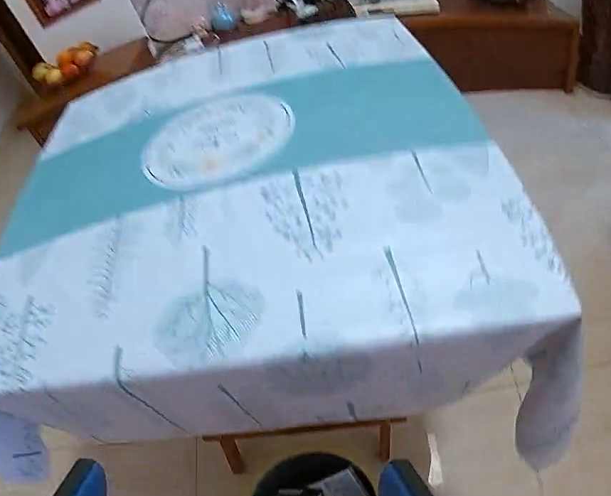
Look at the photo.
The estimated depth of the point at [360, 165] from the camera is 45.2 centimetres.
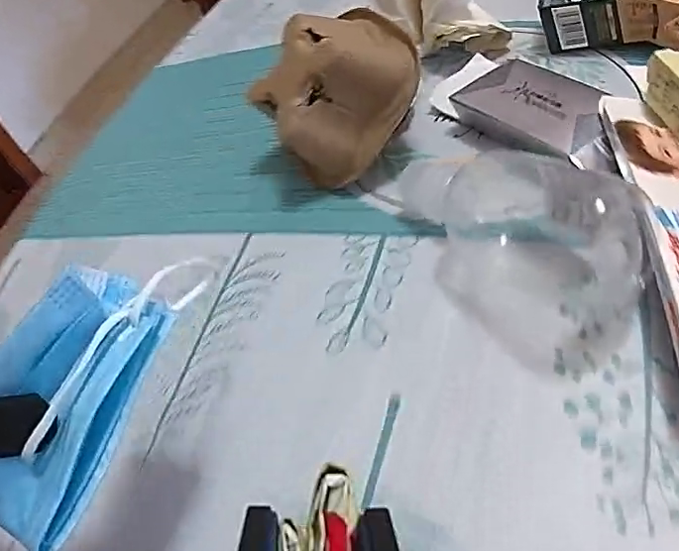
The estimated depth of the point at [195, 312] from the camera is 31.7 centimetres.
